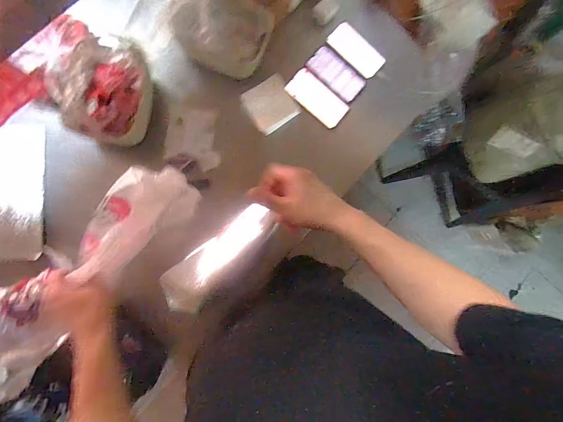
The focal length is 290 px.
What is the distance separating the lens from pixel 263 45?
0.683 m

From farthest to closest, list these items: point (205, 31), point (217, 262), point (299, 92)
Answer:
point (299, 92) → point (205, 31) → point (217, 262)

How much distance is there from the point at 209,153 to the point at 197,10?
296 millimetres

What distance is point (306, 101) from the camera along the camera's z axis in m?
0.736

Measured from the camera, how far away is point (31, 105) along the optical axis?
2.110ft

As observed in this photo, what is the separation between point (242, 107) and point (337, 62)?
27.2 cm

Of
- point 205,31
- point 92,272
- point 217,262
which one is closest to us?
point 92,272

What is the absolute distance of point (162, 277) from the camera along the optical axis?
0.564m

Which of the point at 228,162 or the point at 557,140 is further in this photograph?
the point at 557,140

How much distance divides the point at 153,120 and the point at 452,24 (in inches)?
30.80

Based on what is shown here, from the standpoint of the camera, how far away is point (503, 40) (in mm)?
1016

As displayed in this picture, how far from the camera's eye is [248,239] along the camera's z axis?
1.904 ft

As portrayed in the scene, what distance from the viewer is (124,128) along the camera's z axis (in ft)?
2.015

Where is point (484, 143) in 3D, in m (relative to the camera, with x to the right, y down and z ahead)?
(0.774, -0.256, 1.112)

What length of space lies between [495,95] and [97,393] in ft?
4.691

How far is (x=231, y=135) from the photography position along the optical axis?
2.348 feet

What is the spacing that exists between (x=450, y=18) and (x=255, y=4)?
1.648 ft

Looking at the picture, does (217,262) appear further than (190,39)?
No

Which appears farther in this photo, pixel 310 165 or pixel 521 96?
pixel 521 96

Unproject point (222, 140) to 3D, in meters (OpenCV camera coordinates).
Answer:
(-0.145, -0.173, 0.710)

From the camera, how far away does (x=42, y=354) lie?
589mm

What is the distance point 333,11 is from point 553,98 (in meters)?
0.731

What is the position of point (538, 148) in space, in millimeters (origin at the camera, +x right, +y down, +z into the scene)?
(833, -204, 947)
